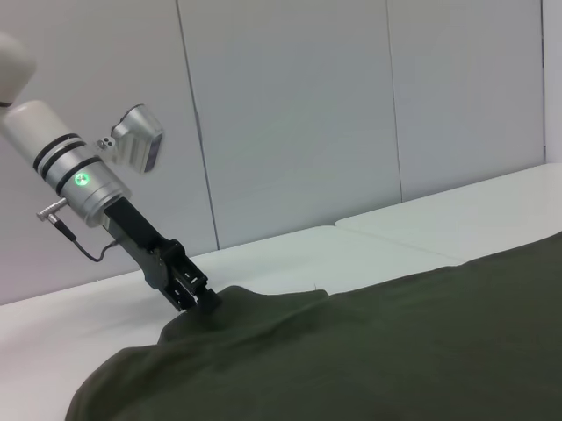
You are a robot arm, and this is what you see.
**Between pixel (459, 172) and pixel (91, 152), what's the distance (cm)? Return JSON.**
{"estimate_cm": 77}

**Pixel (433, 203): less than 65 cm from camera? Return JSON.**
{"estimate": false}

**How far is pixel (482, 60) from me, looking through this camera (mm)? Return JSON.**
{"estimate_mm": 1081}

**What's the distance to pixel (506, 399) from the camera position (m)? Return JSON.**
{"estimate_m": 0.37}

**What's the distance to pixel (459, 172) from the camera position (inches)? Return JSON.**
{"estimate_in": 44}

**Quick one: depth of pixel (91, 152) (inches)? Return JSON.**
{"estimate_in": 23}

